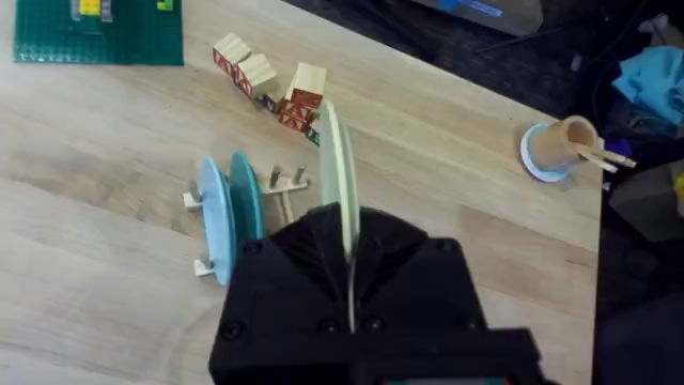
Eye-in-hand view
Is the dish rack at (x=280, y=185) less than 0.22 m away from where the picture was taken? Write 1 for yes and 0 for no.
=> 0
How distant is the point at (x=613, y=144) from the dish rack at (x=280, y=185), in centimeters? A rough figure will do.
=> About 153 cm apart.
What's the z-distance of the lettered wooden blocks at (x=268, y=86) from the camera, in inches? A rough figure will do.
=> 16 in.
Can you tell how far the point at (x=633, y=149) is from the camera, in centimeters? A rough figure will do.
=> Roughly 145 cm from the viewpoint.
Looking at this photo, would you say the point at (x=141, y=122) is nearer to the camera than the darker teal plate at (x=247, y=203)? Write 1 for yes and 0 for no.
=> 0
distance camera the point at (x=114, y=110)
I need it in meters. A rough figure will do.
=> The depth is 0.41 m.
